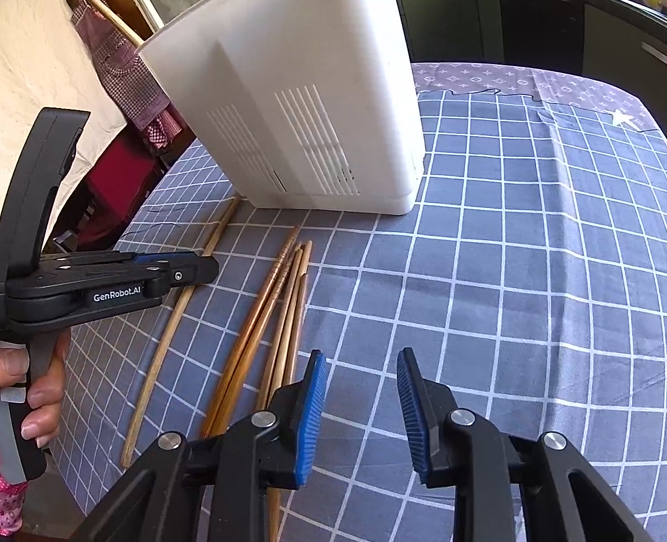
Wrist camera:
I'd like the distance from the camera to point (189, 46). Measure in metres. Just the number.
0.113

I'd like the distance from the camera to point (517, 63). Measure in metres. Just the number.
0.964

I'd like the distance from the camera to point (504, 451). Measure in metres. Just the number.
0.058

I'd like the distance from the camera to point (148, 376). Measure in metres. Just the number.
0.186

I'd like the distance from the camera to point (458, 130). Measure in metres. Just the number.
0.219

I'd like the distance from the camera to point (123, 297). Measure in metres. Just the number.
0.134

